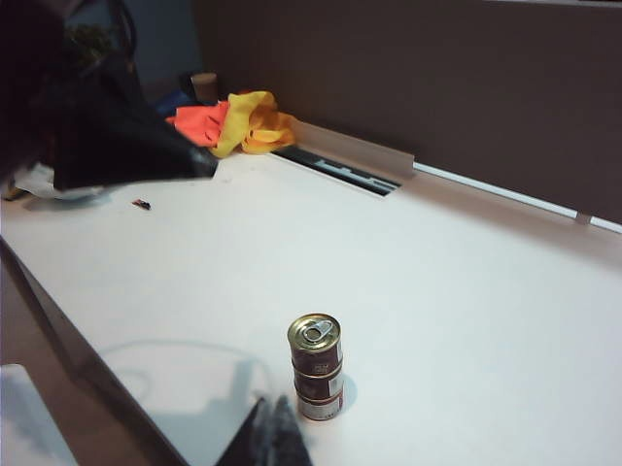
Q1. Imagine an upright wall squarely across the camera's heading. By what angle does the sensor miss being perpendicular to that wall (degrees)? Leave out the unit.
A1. 56

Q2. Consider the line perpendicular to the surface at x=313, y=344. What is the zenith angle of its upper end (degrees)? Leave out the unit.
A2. 3

